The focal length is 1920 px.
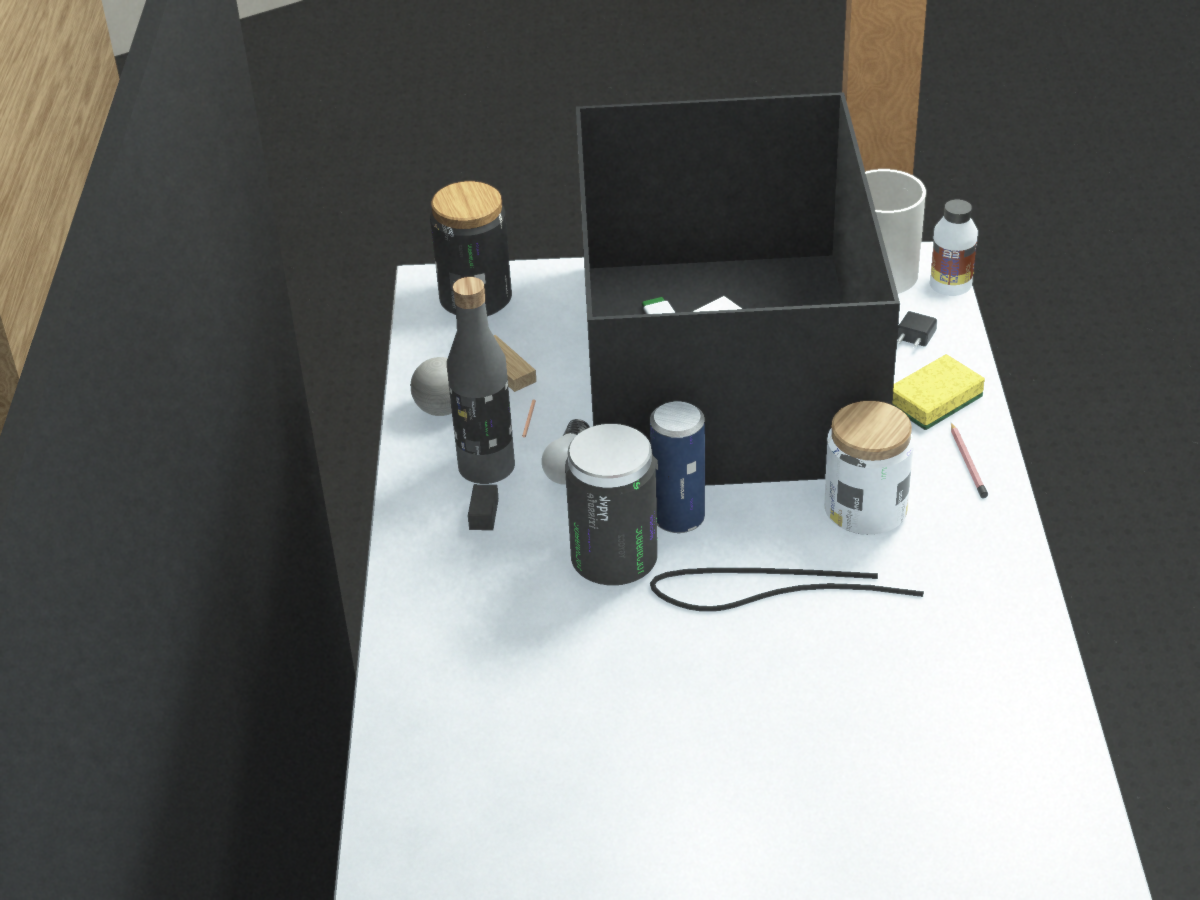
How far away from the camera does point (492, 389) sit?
1921 millimetres

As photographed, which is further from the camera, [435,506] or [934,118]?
[934,118]

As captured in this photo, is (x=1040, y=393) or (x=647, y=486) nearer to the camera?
(x=647, y=486)

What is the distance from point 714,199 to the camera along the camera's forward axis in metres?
2.22

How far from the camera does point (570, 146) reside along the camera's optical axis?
13.608 feet

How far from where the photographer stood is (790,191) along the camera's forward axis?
2220 mm

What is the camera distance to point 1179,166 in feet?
13.11

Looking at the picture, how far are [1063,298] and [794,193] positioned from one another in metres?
1.58

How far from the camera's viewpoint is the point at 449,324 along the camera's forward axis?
2.21m

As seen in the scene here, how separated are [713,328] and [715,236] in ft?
1.41

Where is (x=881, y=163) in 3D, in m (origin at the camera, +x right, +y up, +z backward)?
(0.518, 0.527, -3.533)

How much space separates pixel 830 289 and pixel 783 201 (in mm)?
116

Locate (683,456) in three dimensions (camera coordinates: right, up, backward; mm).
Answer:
(81, -6, -1857)

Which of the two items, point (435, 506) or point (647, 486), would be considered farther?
point (435, 506)

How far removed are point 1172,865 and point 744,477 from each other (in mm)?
1083

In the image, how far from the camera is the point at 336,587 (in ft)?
8.64

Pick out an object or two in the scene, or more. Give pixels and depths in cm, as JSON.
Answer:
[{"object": "pencil", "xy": [969, 462], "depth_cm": 198.0}]

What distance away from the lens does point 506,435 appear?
197.1 centimetres
